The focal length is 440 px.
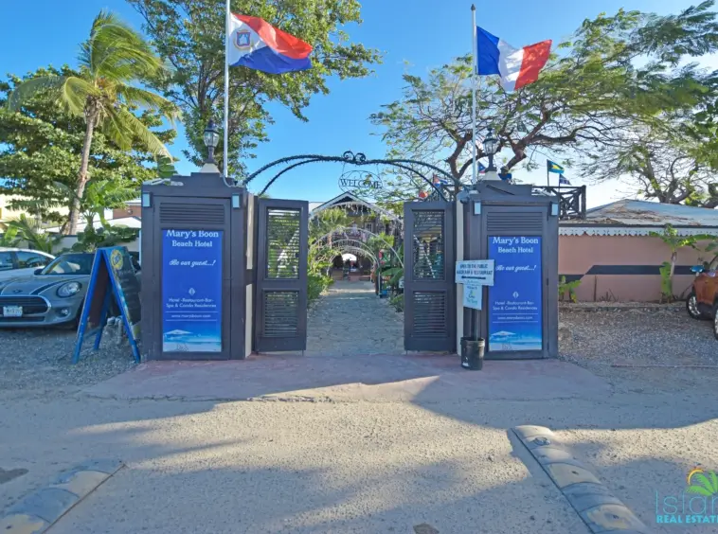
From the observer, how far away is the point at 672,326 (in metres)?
9.59

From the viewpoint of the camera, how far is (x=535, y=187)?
6887mm

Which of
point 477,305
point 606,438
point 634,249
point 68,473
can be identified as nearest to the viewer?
point 68,473

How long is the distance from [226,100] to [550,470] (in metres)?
6.77

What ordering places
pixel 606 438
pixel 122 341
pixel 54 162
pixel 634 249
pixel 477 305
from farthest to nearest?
pixel 54 162 > pixel 634 249 > pixel 122 341 > pixel 477 305 > pixel 606 438

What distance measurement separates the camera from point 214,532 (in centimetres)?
258

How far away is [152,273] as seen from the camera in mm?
6418

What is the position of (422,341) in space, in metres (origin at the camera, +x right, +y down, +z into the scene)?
(1.01, 1.18, 7.02)

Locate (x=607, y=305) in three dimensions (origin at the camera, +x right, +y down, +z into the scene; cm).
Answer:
(654, 101, 1163)

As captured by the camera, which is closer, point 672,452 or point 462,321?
point 672,452

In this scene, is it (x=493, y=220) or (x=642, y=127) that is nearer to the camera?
(x=493, y=220)

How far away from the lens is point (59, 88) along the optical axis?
15.2 m

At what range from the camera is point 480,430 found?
164 inches

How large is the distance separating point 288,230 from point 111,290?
2848mm

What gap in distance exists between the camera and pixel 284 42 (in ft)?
25.4

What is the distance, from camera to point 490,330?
6707 millimetres

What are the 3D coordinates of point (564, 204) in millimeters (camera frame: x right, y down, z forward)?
(6423, -1973, 13859)

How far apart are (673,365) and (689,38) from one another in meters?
10.0

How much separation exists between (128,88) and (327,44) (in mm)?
7828

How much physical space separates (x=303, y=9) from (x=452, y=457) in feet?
52.5

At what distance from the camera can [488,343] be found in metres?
6.70

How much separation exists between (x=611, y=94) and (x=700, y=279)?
5.86 metres

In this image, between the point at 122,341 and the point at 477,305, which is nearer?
the point at 477,305
